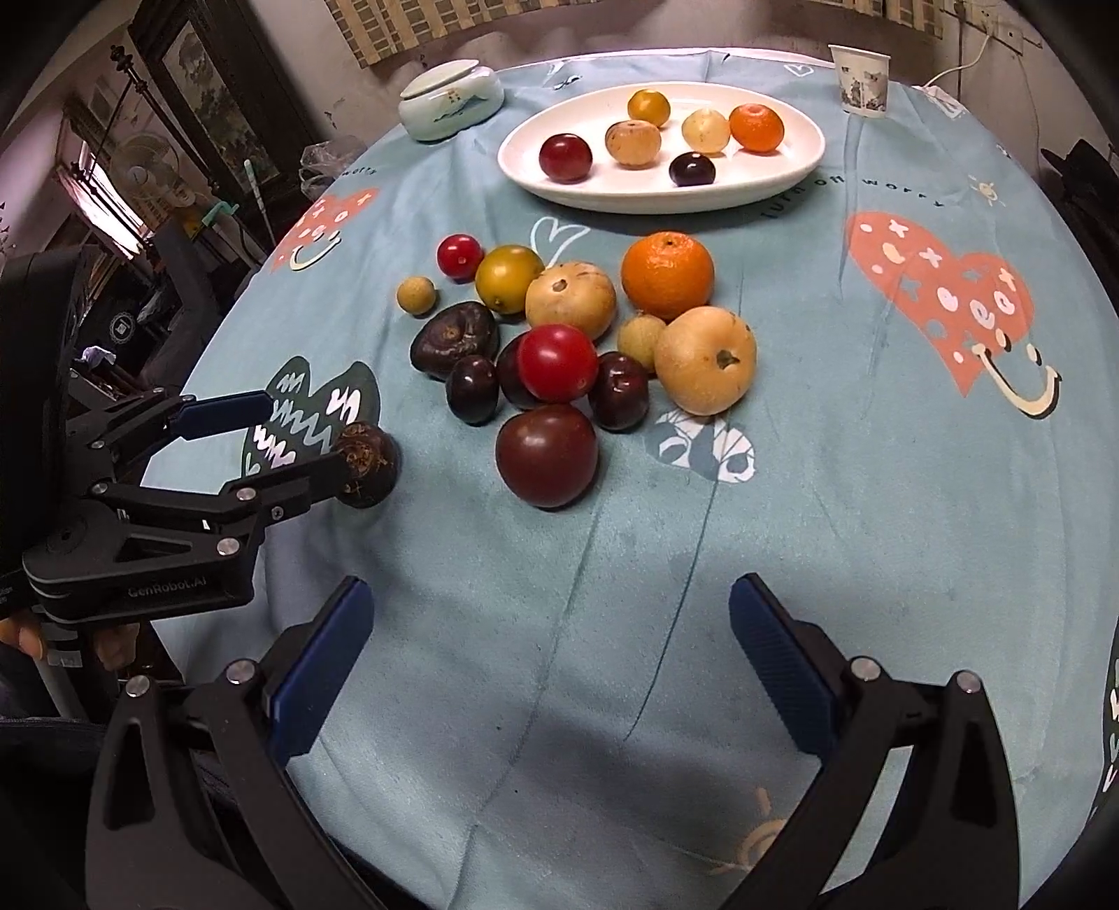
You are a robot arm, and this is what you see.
### To pick up the bright red tomato located at (557, 362), how wide is it across?
3.0 cm

### What's the camera's distance to the bright red tomato located at (557, 362)?
15.3 cm

### Distance from the big red-brown tomato located at (546, 456) to the bright red tomato located at (557, 362)?
3.4 cm

### Set the gripper width for the big red-brown tomato located at (546, 456): how wide is it?
3.9 cm

### What's the distance from my viewpoint to the big red-brown tomato located at (546, 456)?
15.2 cm

